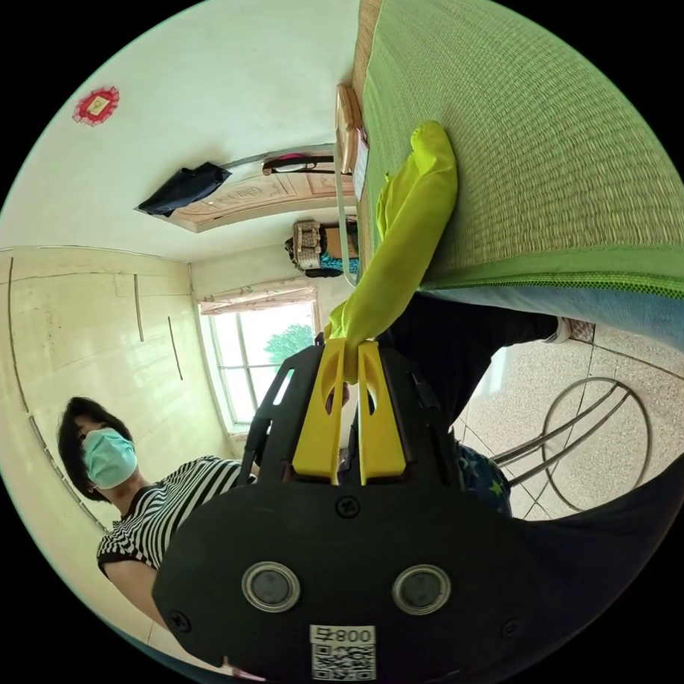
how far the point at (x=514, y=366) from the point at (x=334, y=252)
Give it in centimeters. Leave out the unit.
269.1
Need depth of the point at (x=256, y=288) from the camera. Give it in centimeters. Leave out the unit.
372.8
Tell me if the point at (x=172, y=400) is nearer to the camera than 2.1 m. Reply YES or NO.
NO
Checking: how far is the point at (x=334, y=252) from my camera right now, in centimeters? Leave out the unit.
294.2
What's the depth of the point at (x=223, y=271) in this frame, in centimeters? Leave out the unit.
363.9
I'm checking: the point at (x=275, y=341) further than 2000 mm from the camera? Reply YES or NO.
YES
